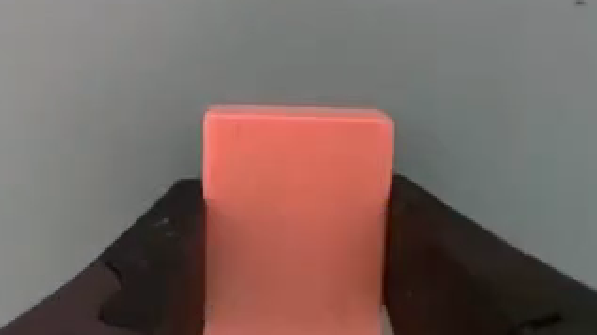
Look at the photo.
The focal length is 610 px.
Say the depth of the point at (294, 12). Answer in mm.
98 mm

How far is the point at (309, 247) from me, looking through this camera? Answer in mm.
93 mm

What's the camera depth reading for the point at (584, 27)? Answer in mm.
100 mm

the depth at the point at (492, 6)? Answer in mm.
99 mm

